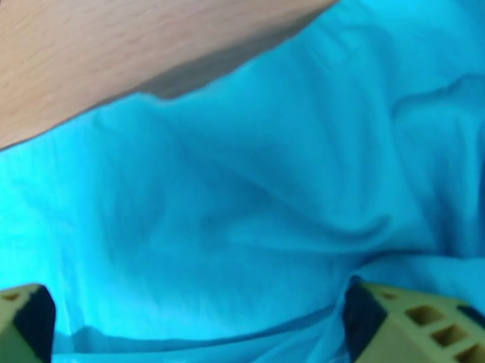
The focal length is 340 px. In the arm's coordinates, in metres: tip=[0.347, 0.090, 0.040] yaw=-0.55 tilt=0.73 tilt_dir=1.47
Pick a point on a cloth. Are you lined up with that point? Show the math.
Cloth: at (197, 229)
Spot straight below the gripper: (234, 287)
Offset right in the picture ≈ -0.014 m
Offset up in the picture ≈ 0.022 m
Picture right, in the arm's axes = (cos(yaw), sin(yaw)) = (cos(-0.55), sin(-0.55)) = (0.853, -0.523)
Picture up, in the arm's axes = (-sin(yaw), cos(yaw)) = (0.523, 0.853)
Move = offset right × picture right + offset up × picture up = -0.014 × (0.853, -0.523) + 0.022 × (0.523, 0.853) = (0.000, 0.026) m
New position = tip + move = (0.347, 0.090) + (0.000, 0.026) = (0.347, 0.116) m
Distance to move = √(0.000² + 0.026²) = 0.026 m
Lined up (within 0.02 m)? 0.026 ≥ 0.02, so no
